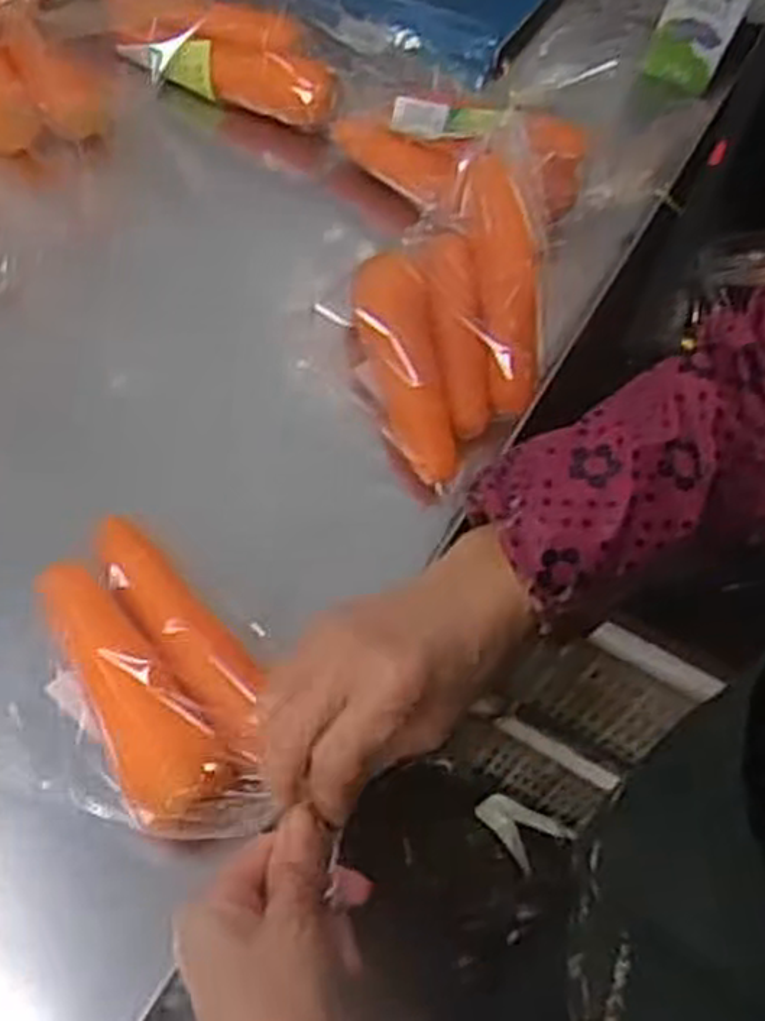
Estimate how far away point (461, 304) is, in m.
0.68
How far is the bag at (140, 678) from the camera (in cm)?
56.8
